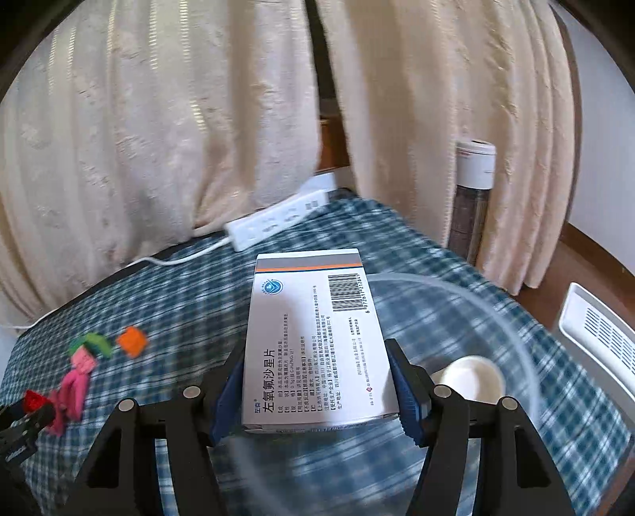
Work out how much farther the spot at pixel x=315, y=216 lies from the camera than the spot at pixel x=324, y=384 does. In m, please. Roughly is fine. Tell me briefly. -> By about 0.33 m.
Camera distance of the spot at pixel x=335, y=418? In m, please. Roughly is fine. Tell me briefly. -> Somewhere near 0.08 m.
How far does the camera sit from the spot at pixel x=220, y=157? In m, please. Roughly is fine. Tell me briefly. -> I'd say 0.37 m.
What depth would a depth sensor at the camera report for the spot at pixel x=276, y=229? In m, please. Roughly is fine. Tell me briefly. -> Depth: 0.39 m.
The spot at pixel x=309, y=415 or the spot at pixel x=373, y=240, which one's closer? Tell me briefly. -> Looks like the spot at pixel x=309, y=415.
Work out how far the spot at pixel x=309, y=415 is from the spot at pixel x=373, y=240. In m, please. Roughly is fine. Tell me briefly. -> Close to 0.28 m.
